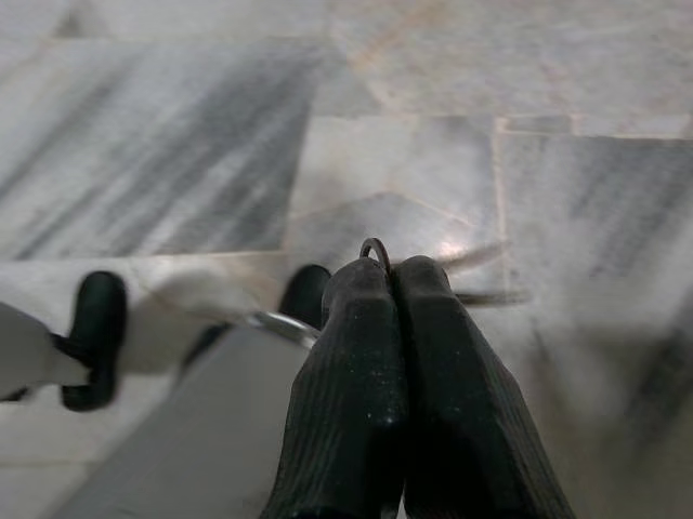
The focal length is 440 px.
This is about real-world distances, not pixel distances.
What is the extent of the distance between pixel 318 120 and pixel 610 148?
1.389ft

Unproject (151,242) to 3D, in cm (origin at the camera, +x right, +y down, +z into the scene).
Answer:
(-27.7, -1.6, 62.1)

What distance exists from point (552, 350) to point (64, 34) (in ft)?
2.747

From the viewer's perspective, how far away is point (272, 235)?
0.622 m

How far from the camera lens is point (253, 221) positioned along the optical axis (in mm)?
623

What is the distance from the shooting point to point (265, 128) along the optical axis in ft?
2.065

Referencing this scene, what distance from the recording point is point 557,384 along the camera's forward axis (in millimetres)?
614

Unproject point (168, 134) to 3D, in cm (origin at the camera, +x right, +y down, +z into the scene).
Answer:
(-25.6, -17.3, 62.9)

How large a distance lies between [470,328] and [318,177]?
57.4 cm

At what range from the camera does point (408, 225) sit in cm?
62.3

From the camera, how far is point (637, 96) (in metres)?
0.635

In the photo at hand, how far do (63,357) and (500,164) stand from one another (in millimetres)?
601

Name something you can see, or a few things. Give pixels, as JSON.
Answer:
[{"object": "thin metal key ring", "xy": [377, 247]}]

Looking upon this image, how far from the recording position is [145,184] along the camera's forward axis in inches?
24.63

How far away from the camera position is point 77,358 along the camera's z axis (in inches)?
20.56
